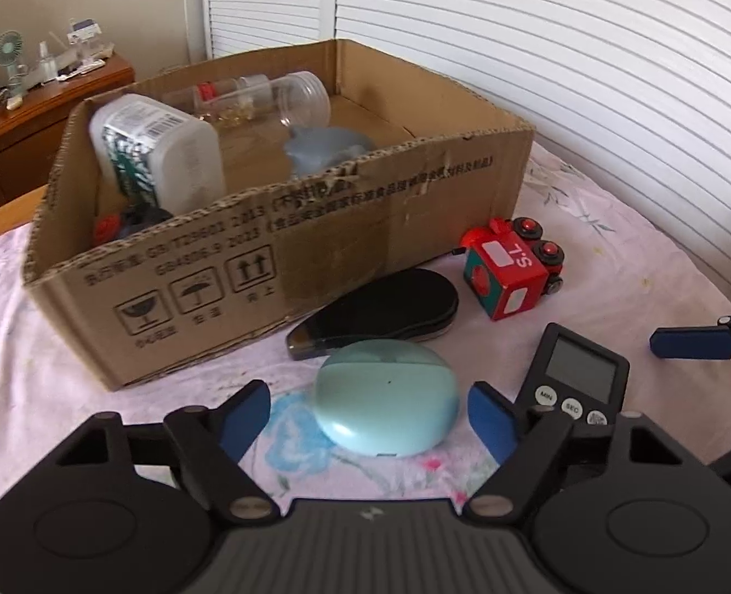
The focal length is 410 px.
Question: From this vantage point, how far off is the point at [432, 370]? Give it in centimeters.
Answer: 16.1 cm

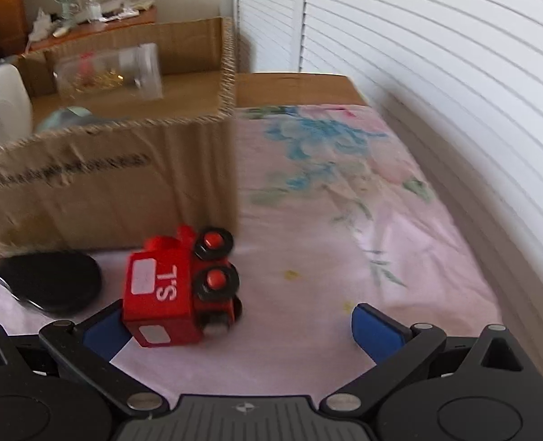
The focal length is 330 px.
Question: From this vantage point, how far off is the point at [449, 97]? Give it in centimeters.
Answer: 32.2 cm

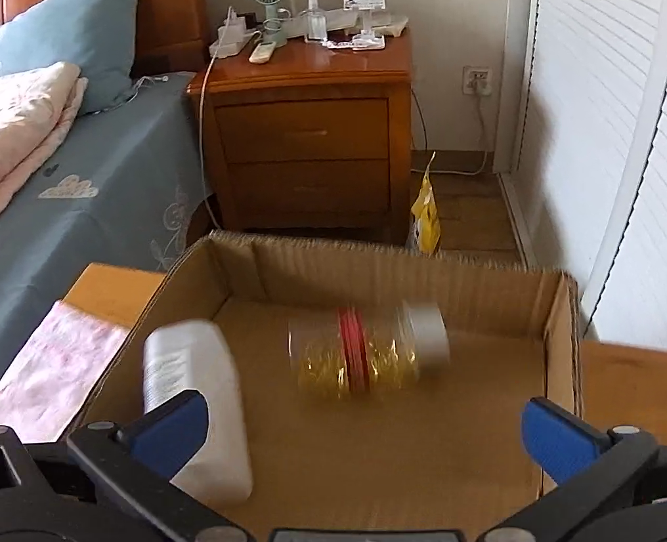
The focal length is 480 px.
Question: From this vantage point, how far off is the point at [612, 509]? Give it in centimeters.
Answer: 6.2 cm

